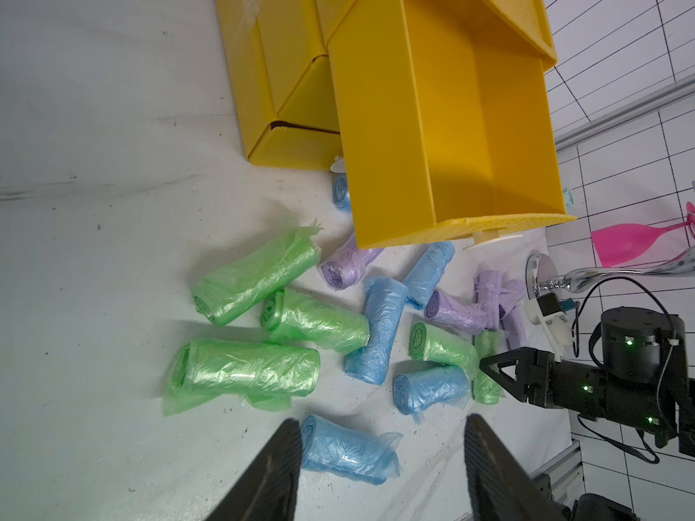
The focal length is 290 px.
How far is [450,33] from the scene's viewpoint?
0.26 meters

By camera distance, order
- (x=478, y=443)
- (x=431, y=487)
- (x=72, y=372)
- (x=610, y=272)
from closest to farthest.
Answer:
(x=478, y=443)
(x=72, y=372)
(x=431, y=487)
(x=610, y=272)

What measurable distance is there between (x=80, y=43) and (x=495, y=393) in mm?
576

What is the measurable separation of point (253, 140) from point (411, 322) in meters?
0.27

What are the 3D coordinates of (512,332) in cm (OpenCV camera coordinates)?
(30.2, 12.2, 50.5)

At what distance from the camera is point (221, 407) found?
251 mm

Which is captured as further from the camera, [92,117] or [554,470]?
[554,470]

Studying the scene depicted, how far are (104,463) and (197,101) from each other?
10.62 inches

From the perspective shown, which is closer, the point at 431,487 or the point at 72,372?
the point at 72,372

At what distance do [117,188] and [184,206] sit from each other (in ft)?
0.14

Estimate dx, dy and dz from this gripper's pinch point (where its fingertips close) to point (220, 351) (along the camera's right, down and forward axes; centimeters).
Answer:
(-10.3, 1.4, 13.5)

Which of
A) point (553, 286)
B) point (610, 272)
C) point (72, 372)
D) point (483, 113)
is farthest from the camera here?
point (553, 286)

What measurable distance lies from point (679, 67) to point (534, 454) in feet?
2.56

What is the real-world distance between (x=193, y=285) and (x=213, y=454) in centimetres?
12.6

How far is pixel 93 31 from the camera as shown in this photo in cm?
24.4

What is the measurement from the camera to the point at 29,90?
8.59 inches

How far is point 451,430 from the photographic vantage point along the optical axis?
40.0 centimetres

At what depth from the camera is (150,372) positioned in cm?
22.9

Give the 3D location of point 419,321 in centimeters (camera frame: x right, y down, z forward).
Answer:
(9.6, 7.4, 37.6)

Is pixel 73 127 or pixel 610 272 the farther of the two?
pixel 610 272

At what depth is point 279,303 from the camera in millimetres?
258

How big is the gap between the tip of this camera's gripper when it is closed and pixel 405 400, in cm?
26.4

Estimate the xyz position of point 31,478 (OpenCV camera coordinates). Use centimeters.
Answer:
(-18.3, 11.9, 19.0)

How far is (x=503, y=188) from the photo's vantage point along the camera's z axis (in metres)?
0.27

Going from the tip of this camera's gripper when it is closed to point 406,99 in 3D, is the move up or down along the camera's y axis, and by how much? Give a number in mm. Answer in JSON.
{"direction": "up", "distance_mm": 118}

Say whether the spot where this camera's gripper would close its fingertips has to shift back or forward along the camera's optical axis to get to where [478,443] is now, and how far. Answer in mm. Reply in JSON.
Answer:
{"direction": "back", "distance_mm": 18}

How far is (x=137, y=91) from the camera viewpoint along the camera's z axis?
25.4 cm
